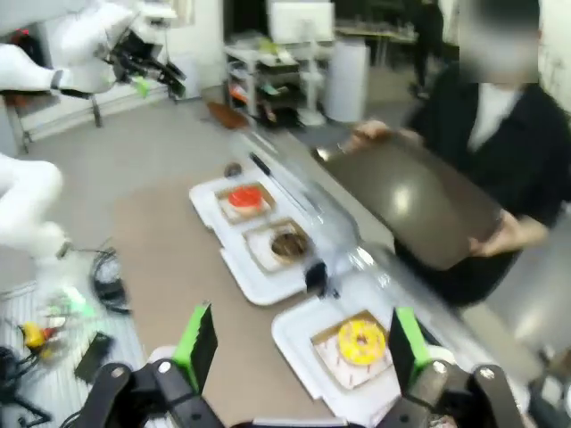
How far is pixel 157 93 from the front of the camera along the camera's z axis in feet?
12.239

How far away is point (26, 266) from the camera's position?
5.673ft

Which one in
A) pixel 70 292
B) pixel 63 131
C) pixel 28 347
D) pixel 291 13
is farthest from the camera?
pixel 63 131

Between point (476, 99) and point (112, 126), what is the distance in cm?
370.5

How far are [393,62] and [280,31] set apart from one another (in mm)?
2824

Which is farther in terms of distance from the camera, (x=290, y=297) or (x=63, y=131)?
(x=63, y=131)

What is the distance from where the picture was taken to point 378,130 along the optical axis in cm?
75.2

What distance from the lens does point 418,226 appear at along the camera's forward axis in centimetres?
56.8

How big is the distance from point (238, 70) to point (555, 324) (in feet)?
11.873

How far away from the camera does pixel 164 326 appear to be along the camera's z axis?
62.7 centimetres

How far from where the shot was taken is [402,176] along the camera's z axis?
2.154 ft

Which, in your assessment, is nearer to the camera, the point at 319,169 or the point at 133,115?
the point at 319,169

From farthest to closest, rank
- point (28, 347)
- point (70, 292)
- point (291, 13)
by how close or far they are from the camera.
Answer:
point (291, 13) → point (70, 292) → point (28, 347)

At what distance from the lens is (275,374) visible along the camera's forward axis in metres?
0.564

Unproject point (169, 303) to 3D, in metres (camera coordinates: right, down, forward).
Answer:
(-0.258, 0.180, 0.670)

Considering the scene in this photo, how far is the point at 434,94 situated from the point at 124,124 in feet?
11.536

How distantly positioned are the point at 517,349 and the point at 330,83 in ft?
9.606

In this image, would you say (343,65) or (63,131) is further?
(63,131)

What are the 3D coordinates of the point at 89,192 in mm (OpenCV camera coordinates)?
(-1637, -249, 2355)

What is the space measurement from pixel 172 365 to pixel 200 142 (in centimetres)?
308.2

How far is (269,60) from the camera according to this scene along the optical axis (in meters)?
2.773

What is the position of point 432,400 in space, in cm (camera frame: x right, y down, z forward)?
(4.3, 5.2, 7.8)

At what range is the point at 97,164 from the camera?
2667 mm
